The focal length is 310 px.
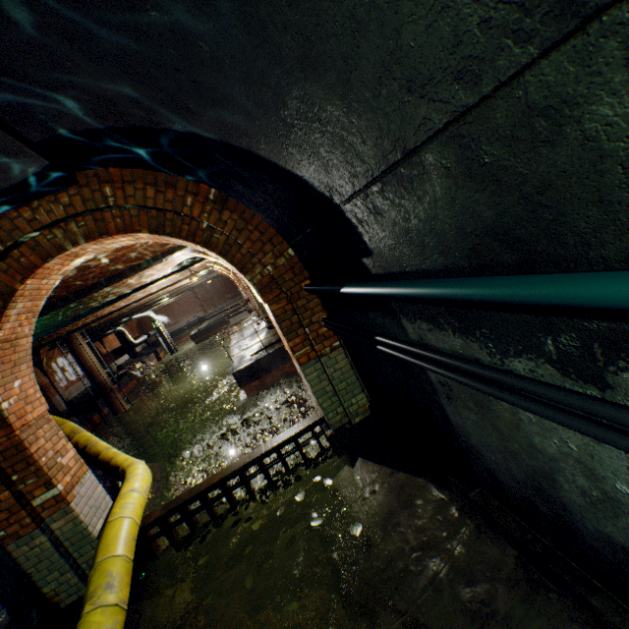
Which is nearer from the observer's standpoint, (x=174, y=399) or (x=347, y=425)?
(x=347, y=425)

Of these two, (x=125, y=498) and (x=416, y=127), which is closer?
(x=416, y=127)

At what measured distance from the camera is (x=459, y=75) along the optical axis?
0.90m

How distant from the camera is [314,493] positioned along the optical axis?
4.23 metres

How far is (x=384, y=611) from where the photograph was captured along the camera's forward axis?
2.61 metres

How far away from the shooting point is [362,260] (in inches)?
93.1

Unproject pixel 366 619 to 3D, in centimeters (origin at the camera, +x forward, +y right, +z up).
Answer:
(263, 43, -255)

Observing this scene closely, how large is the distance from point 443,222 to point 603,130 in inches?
25.5

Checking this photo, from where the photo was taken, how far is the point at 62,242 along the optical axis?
138 inches

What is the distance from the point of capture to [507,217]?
109 centimetres

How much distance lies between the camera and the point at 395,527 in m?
3.16

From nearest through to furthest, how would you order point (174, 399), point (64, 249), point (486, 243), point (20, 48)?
point (486, 243)
point (20, 48)
point (64, 249)
point (174, 399)

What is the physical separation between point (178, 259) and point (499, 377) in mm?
12625

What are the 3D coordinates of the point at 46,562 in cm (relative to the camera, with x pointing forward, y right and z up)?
(363, -309, -286)

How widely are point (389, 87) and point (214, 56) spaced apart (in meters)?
0.95

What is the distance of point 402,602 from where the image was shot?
2594 millimetres

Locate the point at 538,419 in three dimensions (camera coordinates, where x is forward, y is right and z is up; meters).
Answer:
(1.53, 1.09, -0.51)

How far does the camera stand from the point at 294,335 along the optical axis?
4309 mm

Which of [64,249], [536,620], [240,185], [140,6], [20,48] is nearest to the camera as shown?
[140,6]

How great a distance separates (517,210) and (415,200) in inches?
19.2

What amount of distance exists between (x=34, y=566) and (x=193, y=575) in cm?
176

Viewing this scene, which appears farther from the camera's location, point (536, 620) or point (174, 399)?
point (174, 399)

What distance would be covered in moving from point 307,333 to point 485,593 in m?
2.95
